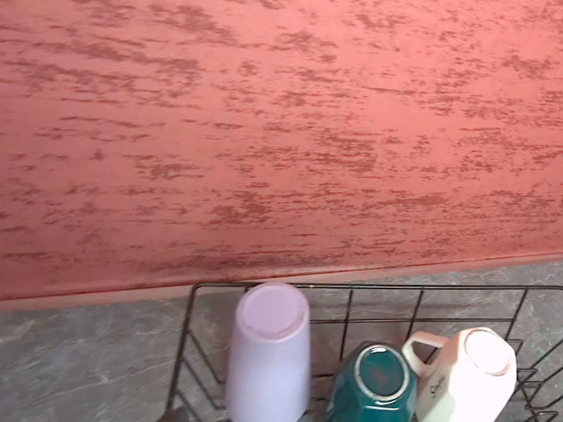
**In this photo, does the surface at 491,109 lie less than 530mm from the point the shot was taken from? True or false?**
true

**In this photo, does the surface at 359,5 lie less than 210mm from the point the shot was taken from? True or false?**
false

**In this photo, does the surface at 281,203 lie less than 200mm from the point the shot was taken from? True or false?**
false

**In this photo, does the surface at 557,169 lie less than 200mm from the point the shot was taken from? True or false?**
false

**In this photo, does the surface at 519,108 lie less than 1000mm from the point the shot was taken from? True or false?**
true

